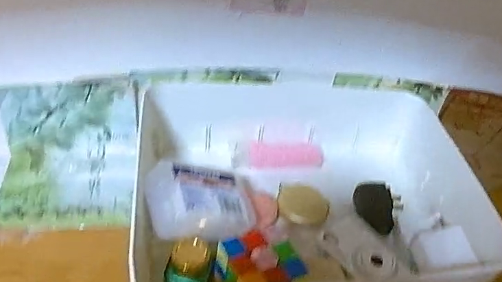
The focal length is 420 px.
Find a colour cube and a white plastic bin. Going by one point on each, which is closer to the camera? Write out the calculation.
Colour cube: at (249, 259), depth ≈ 31.4 cm
White plastic bin: at (374, 136), depth ≈ 48.6 cm
Compare the depths: 31.4 < 48.6
Answer: colour cube
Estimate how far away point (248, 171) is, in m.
0.456
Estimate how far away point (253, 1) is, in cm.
36.3
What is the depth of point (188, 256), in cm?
32.5
